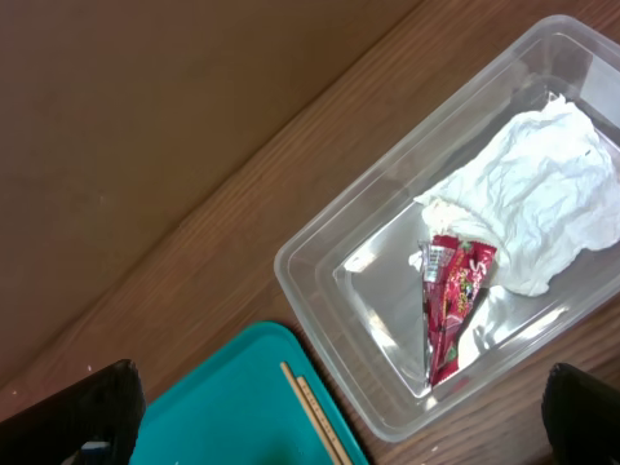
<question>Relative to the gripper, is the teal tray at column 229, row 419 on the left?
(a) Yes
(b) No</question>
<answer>(a) Yes</answer>
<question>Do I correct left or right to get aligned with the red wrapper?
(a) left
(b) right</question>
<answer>(b) right</answer>
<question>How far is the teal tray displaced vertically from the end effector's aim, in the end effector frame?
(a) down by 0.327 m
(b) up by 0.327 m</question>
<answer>(a) down by 0.327 m</answer>
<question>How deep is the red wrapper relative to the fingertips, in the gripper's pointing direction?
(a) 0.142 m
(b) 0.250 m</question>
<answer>(b) 0.250 m</answer>
